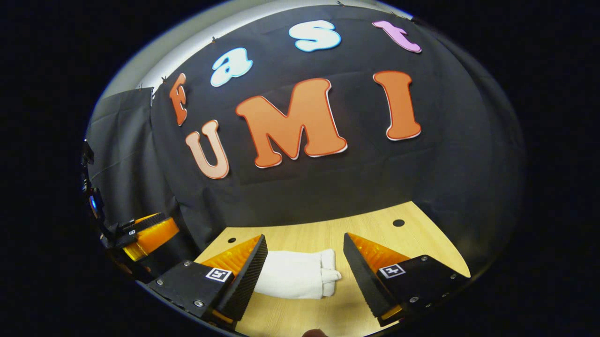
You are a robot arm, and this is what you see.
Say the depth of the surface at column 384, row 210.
roughly 61.1cm
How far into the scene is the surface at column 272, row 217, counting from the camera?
roughly 71.7cm
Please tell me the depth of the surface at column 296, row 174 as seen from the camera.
roughly 58.2cm
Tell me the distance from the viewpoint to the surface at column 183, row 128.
roughly 58.0cm
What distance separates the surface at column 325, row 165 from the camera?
roughly 54.9cm
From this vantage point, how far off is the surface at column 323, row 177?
roughly 57.2cm
